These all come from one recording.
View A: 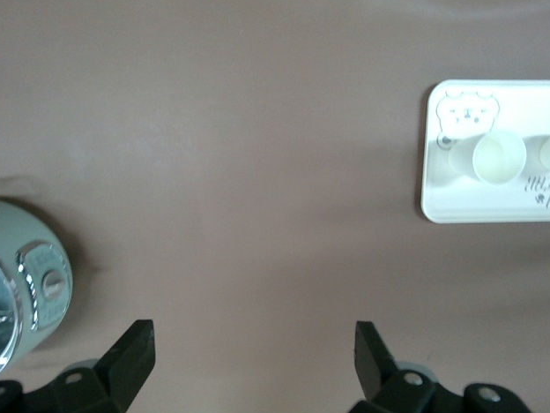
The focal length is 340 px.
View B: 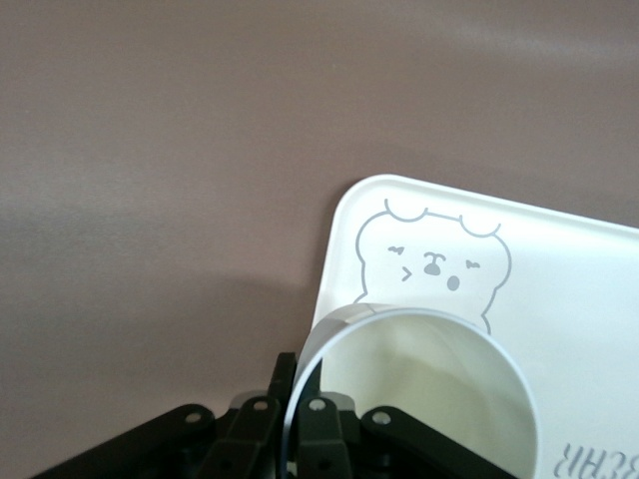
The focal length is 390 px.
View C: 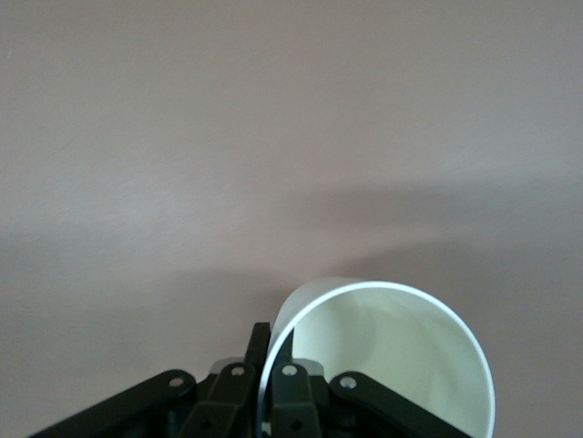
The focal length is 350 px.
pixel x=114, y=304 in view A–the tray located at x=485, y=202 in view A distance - 63.8 centimetres
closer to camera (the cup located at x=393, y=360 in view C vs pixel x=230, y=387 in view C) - Pixel x=230, y=387 in view C
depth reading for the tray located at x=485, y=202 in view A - 55.9 centimetres
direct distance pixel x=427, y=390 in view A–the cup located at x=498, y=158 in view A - 48.5 centimetres
